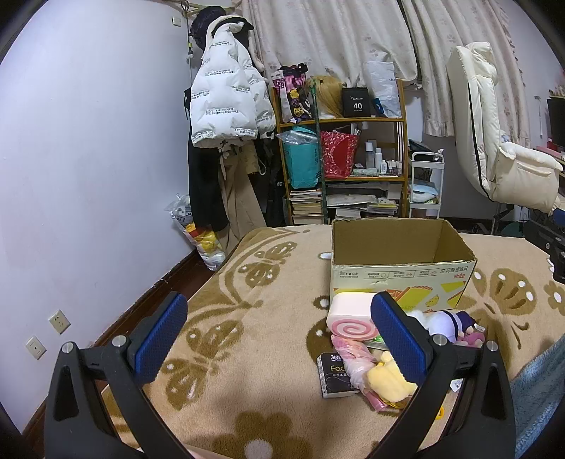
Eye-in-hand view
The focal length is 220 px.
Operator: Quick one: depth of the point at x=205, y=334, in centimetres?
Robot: 35.2
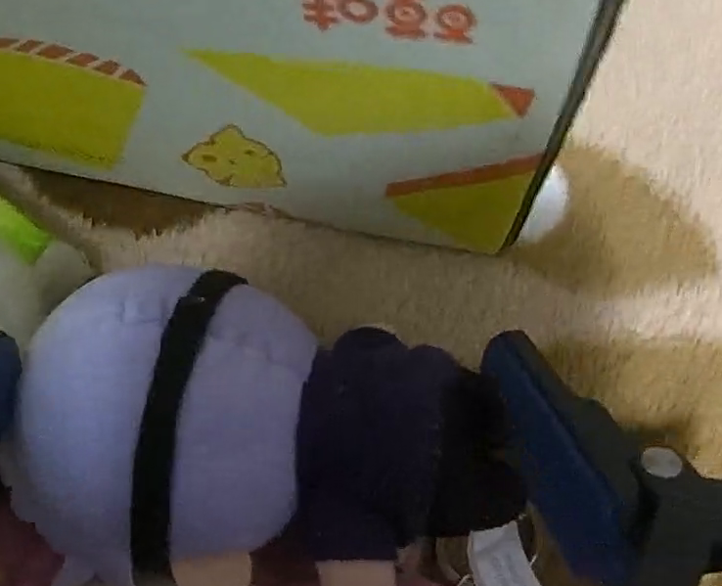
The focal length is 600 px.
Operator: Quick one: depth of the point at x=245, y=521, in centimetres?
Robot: 9.5
